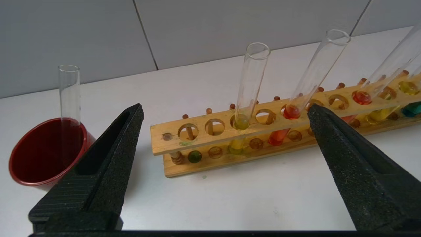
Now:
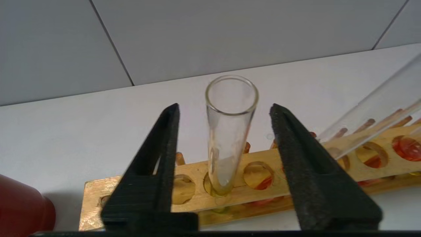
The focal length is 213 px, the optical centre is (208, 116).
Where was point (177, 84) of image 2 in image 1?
[193, 68]
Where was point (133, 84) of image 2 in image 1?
[157, 69]
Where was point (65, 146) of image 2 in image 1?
[110, 117]
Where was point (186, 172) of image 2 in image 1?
[217, 117]
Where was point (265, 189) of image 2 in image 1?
[271, 124]
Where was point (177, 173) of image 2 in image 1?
[211, 118]
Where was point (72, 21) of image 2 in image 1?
[118, 17]
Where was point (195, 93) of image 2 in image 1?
[208, 75]
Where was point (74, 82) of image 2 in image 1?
[110, 68]
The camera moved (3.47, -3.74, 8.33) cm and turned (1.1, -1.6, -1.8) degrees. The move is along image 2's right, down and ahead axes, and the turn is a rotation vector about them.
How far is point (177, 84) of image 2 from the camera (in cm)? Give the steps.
Same point in image 1: (193, 68)
Lens distortion: small
Corrected for the turn = (193, 68) rotated by (-1.1, 1.6, 1.8) degrees = (200, 72)
Disparity in x = 200 - 177 = 23 px
Pixels from centre = 200 - 208 = -8 px
Depth = (focal length · move right - pixels from centre · move ahead) / disparity = (213 · 3.47 - (-8) · 8.33) / 23 = (739.11 - (-66.64)) / 23 = 805.75 / 23 = 35.0 cm
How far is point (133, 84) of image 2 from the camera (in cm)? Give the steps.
Same point in image 1: (157, 69)
Lens distortion: small
Corrected for the turn = (157, 69) rotated by (-1.1, 1.6, 1.8) degrees = (165, 72)
Disparity in x = 165 - 133 = 32 px
Pixels from centre = 165 - 208 = -43 px
Depth = (focal length · move right - pixels from centre · move ahead) / disparity = (213 · 3.47 - (-43) · 8.33) / 32 = (739.11 - (-358.19)) / 32 = 1097.3 / 32 = 34.3 cm
